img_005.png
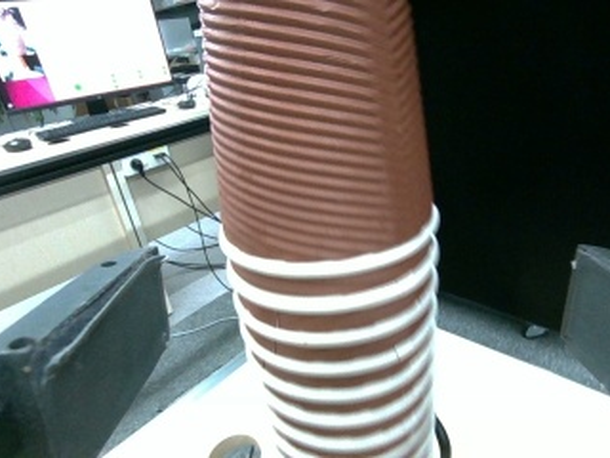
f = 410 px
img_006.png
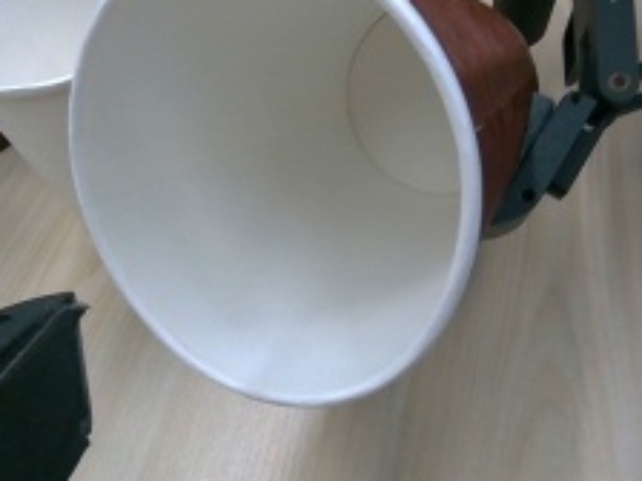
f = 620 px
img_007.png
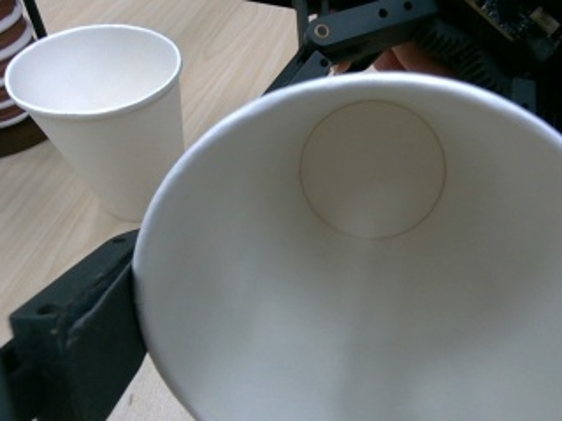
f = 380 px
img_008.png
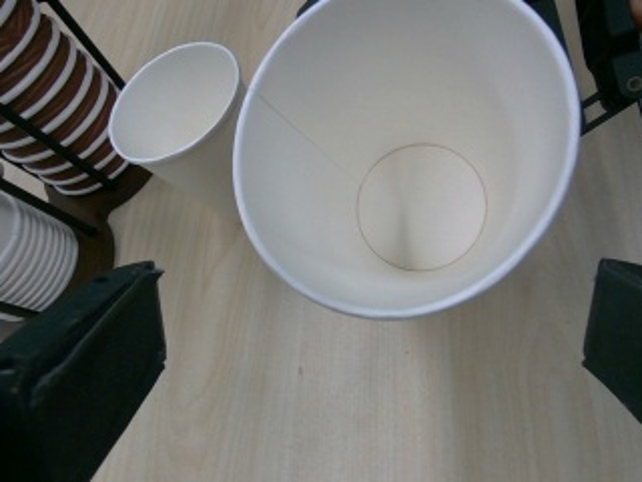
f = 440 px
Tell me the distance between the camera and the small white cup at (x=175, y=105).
0.254 m.
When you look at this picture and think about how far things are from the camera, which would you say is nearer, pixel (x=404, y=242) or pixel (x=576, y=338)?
Pixel (x=404, y=242).
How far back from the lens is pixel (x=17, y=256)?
0.267 m.
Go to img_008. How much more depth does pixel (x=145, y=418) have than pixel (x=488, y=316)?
0.036 m.
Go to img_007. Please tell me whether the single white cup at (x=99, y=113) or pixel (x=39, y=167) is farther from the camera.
Pixel (x=39, y=167).
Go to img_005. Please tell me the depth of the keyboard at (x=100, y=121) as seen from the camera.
1.565 m.
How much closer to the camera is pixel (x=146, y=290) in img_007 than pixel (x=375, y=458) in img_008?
0.135 m.
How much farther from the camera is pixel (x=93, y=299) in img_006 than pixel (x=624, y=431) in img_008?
0.066 m.
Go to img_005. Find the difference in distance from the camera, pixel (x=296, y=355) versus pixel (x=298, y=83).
0.035 m.
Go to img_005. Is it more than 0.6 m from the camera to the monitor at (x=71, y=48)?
Yes.
